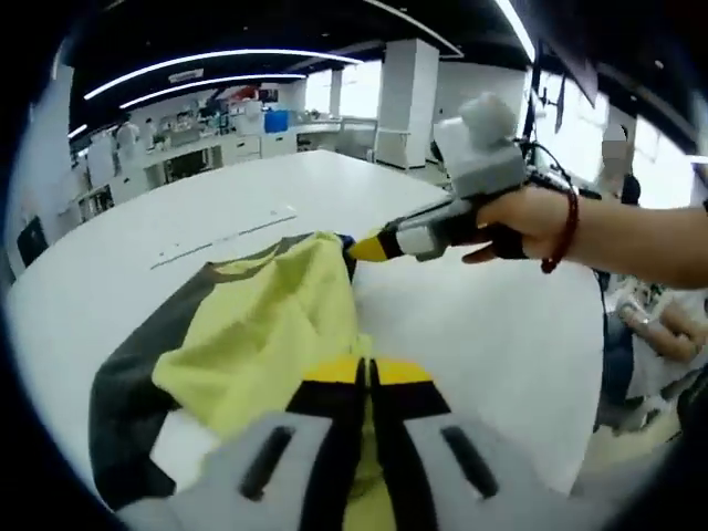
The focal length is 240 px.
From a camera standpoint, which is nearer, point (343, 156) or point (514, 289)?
point (514, 289)

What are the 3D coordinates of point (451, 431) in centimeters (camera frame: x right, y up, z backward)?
(2.6, -5.1, -5.3)

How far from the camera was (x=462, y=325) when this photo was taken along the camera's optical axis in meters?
0.241

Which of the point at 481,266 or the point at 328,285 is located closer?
the point at 328,285

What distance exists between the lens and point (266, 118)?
197.3 cm

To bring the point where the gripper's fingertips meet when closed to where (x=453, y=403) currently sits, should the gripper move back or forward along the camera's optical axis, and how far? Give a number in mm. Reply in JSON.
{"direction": "forward", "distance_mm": 42}

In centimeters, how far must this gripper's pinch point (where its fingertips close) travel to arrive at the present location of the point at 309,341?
7.9

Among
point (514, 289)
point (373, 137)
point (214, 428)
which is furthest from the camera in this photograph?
point (373, 137)

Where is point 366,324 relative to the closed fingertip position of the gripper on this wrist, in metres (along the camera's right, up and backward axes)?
(0.005, -0.015, -0.110)

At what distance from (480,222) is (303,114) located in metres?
5.678

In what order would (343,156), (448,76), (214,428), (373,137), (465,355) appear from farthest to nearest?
(448,76)
(373,137)
(343,156)
(465,355)
(214,428)

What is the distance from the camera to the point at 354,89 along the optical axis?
484.9 centimetres

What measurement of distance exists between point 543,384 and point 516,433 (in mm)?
72

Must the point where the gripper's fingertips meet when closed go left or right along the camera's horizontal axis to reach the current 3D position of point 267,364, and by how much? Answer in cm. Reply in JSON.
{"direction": "left", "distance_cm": 7.7}

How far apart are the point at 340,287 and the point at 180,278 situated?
0.241m

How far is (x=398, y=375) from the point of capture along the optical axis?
93 mm

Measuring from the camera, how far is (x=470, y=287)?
29.8 centimetres

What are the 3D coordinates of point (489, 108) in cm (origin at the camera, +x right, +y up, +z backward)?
(9.0, 10.9, -12.4)

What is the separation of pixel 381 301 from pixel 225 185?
59.4 centimetres

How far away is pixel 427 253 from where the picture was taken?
194mm

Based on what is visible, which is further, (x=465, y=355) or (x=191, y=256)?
(x=191, y=256)

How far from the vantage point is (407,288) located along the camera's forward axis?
0.940 ft

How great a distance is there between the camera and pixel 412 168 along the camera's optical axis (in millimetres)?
4123

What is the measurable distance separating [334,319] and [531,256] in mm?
185

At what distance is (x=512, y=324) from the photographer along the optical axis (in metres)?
0.243

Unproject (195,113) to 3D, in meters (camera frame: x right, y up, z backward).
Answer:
(-4.335, 3.771, -3.878)

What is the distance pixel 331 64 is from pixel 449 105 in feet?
11.652
